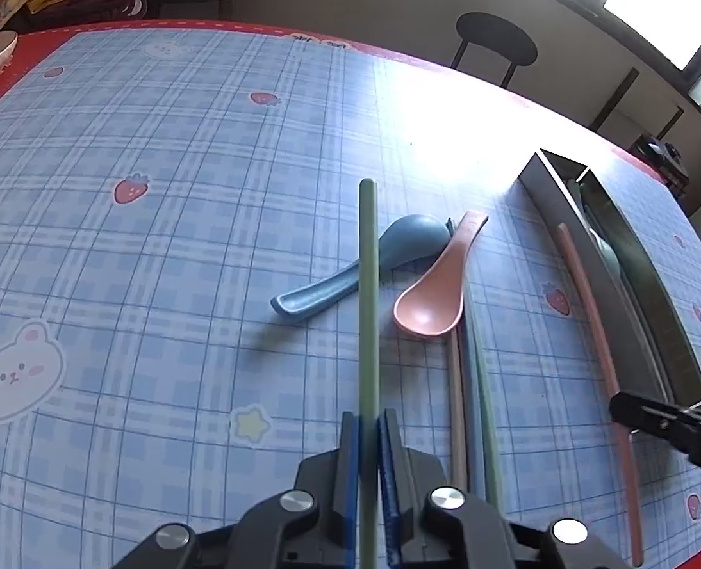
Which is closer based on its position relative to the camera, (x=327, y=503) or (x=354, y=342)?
(x=327, y=503)

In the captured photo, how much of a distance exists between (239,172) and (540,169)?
0.272 meters

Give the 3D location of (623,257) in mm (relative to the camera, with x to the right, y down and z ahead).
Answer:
(272, -35, 328)

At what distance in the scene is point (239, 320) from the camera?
0.669 ft

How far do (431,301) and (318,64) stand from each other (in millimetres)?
338

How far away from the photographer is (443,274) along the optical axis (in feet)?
0.799

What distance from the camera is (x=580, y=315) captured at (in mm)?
282

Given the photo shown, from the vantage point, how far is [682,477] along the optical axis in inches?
8.49

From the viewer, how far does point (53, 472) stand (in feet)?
0.427

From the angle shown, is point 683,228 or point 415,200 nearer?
point 415,200

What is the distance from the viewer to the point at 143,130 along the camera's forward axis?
27.5cm

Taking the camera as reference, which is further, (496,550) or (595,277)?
(595,277)

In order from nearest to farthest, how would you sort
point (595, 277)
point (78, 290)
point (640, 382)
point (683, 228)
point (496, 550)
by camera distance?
1. point (496, 550)
2. point (78, 290)
3. point (640, 382)
4. point (595, 277)
5. point (683, 228)

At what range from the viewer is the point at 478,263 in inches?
11.03

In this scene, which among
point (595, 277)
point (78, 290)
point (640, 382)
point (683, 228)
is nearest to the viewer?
point (78, 290)

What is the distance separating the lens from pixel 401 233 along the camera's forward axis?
9.77 inches

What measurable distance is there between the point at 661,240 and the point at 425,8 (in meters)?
0.995

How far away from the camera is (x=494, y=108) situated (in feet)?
1.560

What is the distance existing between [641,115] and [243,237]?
1.761 meters

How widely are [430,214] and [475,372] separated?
0.130 metres

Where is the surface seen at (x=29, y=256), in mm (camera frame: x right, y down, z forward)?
(-202, -24, 188)

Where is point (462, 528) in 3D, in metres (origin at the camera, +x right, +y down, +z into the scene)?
(0.022, 0.048, 0.065)

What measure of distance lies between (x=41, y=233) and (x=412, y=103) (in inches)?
14.85
